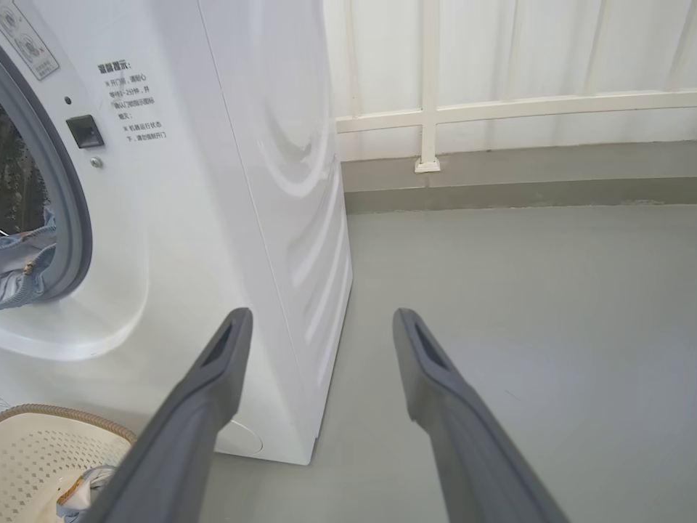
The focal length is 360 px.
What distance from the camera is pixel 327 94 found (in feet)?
1.746

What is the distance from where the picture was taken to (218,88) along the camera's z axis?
0.784 feet

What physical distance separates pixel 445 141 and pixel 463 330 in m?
0.653

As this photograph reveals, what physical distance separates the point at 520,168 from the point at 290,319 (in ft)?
2.873

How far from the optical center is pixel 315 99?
1.553ft

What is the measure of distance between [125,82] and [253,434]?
40.1cm

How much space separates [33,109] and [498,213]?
96.1 centimetres

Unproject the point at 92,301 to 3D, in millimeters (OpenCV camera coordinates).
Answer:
(-275, 43, 354)

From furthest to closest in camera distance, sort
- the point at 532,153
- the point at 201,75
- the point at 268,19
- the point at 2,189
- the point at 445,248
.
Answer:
the point at 532,153 > the point at 445,248 > the point at 2,189 > the point at 268,19 > the point at 201,75

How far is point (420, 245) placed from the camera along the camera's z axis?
0.893m

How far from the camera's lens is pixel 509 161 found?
3.463 feet

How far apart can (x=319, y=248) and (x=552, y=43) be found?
81.1 cm

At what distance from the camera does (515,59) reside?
2.873ft

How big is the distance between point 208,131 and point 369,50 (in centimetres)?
82.2

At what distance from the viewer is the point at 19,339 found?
407mm

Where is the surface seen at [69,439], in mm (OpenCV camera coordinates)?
(-395, 255, 457)

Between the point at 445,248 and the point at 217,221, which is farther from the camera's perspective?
the point at 445,248

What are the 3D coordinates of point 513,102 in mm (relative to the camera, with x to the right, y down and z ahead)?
(415, -401, 924)

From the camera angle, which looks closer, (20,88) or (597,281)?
(20,88)

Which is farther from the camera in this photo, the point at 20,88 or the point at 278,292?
the point at 278,292

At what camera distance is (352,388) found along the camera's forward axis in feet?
1.914

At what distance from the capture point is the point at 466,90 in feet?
3.110

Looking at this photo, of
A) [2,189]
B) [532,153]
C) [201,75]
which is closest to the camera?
[201,75]
